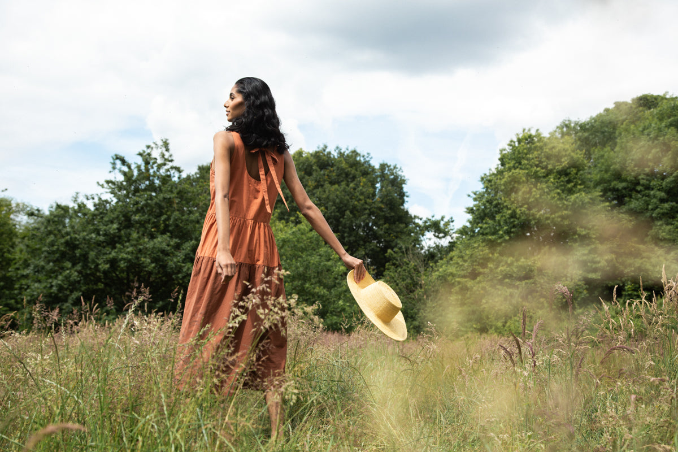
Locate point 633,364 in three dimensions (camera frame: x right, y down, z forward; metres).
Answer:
(1.80, 0.84, 2.80)

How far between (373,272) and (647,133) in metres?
16.5

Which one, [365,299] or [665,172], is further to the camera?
[665,172]

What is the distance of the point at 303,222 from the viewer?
78.6 feet

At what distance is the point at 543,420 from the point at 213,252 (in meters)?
1.86

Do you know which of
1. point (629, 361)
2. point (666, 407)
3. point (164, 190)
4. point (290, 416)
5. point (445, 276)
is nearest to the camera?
point (666, 407)

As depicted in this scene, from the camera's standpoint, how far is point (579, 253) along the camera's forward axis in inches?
731

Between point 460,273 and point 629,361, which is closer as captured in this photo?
point 629,361

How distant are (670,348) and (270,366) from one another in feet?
7.63

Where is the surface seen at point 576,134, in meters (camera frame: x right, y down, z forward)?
(13.79, -5.30, 26.55)

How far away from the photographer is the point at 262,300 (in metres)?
2.55

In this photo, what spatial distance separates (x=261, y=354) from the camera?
8.04 feet

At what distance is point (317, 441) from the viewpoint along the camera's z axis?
7.60 ft

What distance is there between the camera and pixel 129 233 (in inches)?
671

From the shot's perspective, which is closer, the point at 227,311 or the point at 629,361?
the point at 227,311

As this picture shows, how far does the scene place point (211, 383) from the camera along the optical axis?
6.25ft

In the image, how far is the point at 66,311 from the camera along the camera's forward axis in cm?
1552

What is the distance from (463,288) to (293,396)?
20249mm

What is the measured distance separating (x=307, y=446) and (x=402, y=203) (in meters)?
30.0

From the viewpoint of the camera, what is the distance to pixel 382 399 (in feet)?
9.90

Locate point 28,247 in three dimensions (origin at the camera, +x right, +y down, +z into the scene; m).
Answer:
(-11.78, 0.83, 17.34)

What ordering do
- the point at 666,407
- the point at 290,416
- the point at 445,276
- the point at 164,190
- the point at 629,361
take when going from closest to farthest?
the point at 666,407, the point at 290,416, the point at 629,361, the point at 164,190, the point at 445,276

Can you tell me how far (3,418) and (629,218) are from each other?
22571 millimetres
